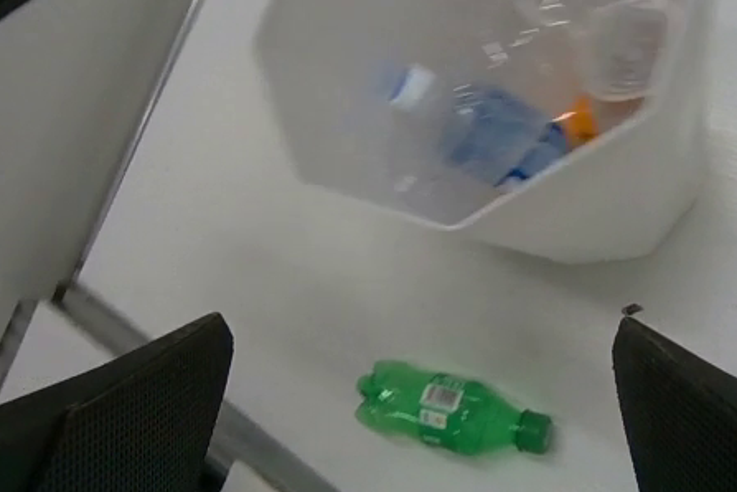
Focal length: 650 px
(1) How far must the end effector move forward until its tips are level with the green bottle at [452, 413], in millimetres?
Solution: 133
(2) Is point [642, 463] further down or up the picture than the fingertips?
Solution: down
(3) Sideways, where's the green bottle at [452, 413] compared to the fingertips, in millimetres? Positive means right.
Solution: 9
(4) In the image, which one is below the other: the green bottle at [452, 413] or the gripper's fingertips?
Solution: the green bottle at [452, 413]
